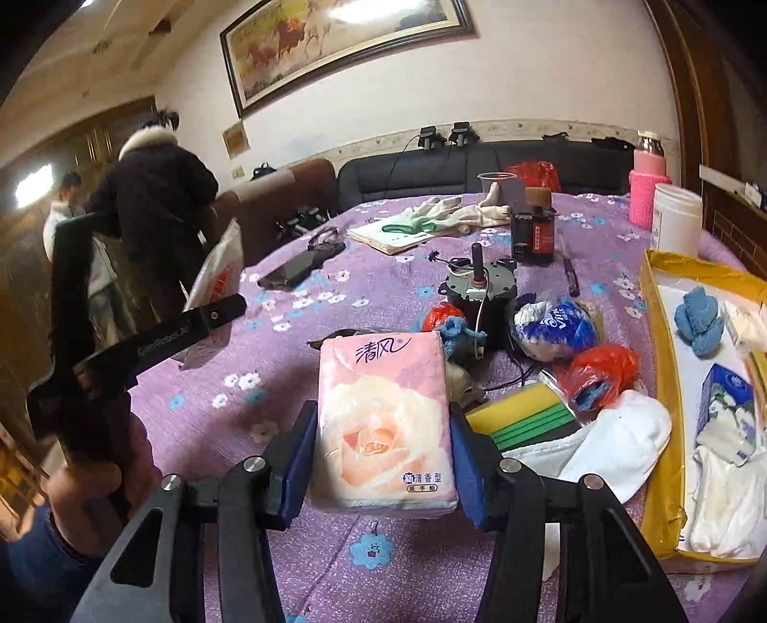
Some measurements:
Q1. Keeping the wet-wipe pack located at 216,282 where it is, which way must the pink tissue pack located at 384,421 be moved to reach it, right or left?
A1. Left

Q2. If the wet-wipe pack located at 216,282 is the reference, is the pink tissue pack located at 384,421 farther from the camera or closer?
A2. Closer

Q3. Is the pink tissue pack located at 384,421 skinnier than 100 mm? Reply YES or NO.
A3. YES

